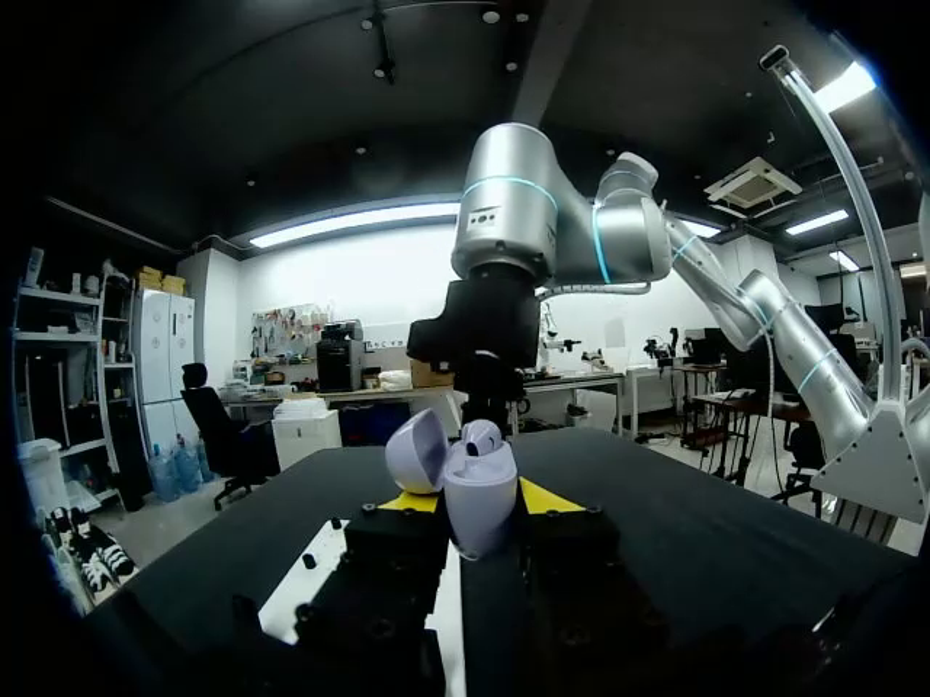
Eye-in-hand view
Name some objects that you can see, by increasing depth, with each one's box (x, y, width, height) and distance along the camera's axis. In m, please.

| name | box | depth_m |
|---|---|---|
| white storage bin | [272, 411, 69, 59] | 1.847 |
| cardboard box | [410, 359, 45, 29] | 2.466 |
| black coffee machine | [317, 319, 46, 73] | 2.533 |

